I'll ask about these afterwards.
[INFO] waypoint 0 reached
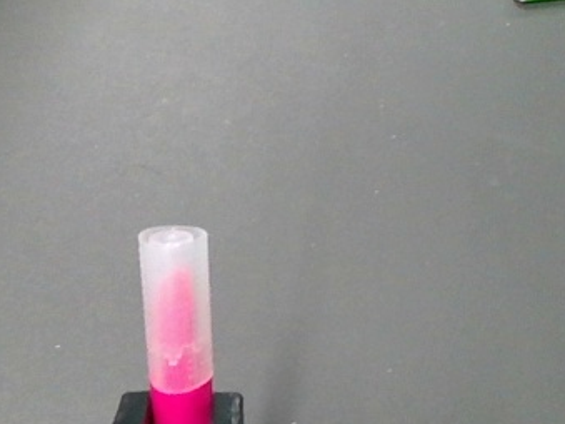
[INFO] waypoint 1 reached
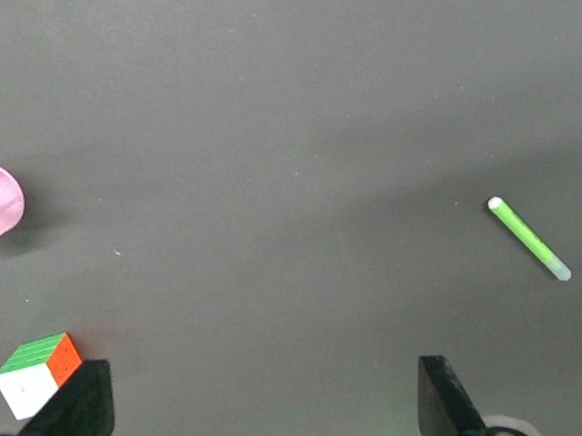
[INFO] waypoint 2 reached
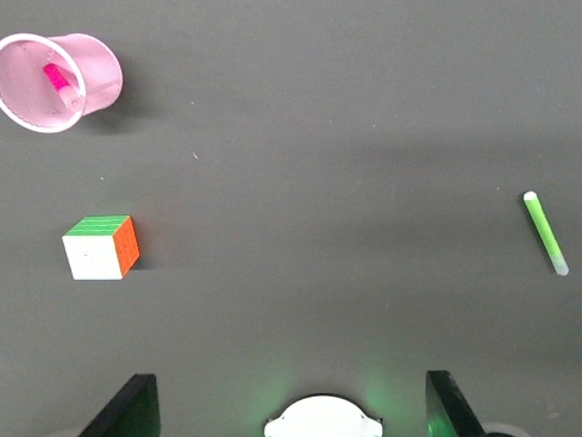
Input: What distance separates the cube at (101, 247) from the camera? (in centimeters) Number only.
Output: 55.9
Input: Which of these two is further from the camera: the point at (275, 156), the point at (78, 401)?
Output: point at (78, 401)
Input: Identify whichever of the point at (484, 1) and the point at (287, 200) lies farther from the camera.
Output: point at (287, 200)
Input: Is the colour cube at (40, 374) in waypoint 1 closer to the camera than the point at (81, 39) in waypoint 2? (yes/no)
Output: No
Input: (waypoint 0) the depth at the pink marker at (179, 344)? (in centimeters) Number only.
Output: 14.2
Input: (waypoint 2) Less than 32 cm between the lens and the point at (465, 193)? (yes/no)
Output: No
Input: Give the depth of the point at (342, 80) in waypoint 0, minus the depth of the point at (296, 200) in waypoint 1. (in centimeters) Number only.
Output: -9.6
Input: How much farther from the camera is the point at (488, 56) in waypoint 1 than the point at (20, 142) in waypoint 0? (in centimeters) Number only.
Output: 12.4
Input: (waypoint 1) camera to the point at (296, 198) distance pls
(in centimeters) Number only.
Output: 56.4
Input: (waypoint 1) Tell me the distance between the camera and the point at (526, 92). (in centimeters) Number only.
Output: 52.4
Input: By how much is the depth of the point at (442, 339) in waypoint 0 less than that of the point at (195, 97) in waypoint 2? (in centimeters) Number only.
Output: 17.6
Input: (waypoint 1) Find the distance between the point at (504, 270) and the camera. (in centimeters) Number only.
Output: 59.4
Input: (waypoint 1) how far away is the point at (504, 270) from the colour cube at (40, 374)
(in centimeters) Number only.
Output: 51.9
